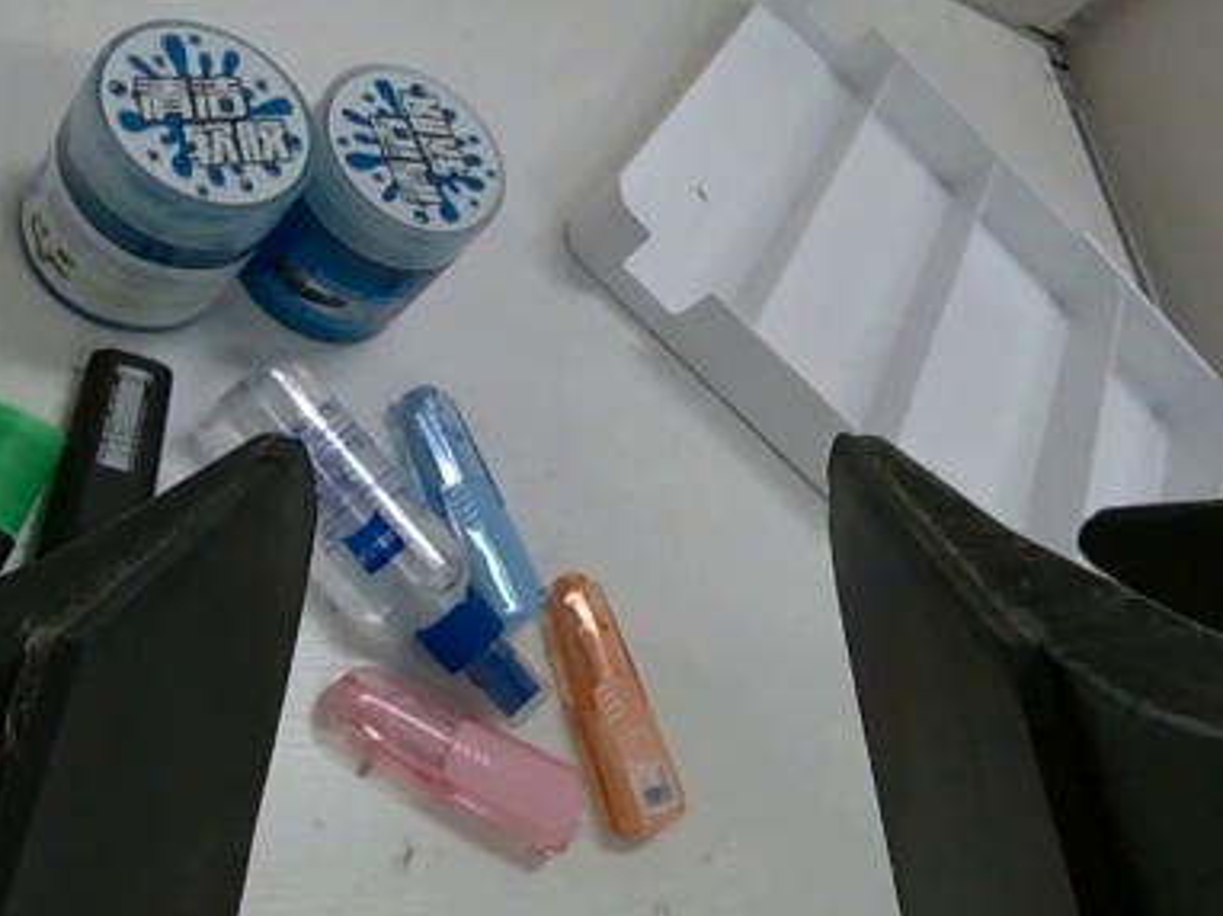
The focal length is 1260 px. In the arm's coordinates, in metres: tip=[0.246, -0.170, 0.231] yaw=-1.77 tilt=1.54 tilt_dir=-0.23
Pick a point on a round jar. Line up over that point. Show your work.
Round jar: at (177, 158)
Spot straight below the gripper: (48, 852)
Offset right in the picture ≈ -0.025 m, after correcting for the viewing angle (in raw pixels, the point is right of the landing spot)
Offset up in the picture ≈ 0.156 m
Picture right, in the arm's axes = (cos(yaw), sin(yaw)) = (cos(-1.77), sin(-1.77)) = (-0.198, -0.980)
Picture up, in the arm's axes = (-sin(yaw), cos(yaw)) = (0.980, -0.198)
Move = offset right × picture right + offset up × picture up = -0.025 × (-0.198, -0.980) + 0.156 × (0.980, -0.198) = (0.158, -0.006) m
Target = tip + move = (0.246, -0.170) + (0.158, -0.006) = (0.404, -0.176) m
Length of the move = √(0.158² + (-0.006)²) = 0.158 m
Lined up before the move (within 0.02 m)? 0.158 ≥ 0.02, so no
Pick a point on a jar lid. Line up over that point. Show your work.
Jar lid: at (411, 174)
Spot straight below the gripper: (48, 852)
Offset right in the picture ≈ 0.040 m
Offset up in the picture ≈ 0.186 m
Picture right, in the arm's axes = (cos(yaw), sin(yaw)) = (cos(-1.77), sin(-1.77)) = (-0.198, -0.980)
Picture up, in the arm's axes = (-sin(yaw), cos(yaw)) = (0.980, -0.198)
Move = offset right × picture right + offset up × picture up = 0.040 × (-0.198, -0.980) + 0.186 × (0.980, -0.198) = (0.174, -0.076) m
Target = tip + move = (0.246, -0.170) + (0.174, -0.076) = (0.420, -0.246) m
Length of the move = √(0.174² + (-0.076)²) = 0.190 m
Lined up before the move (within 0.02 m)? 0.190 ≥ 0.02, so no
